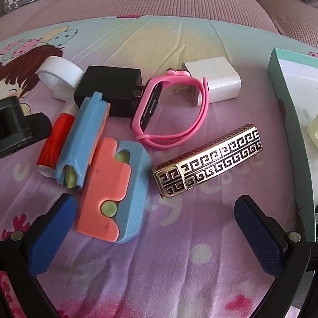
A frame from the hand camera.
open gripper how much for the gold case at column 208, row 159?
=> About 0.9 inches
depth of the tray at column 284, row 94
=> About 5.3 inches
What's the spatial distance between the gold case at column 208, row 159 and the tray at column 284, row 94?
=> About 3.7 inches
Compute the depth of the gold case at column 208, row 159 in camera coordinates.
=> About 4.7 inches
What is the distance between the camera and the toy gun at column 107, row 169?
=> About 4.8 inches
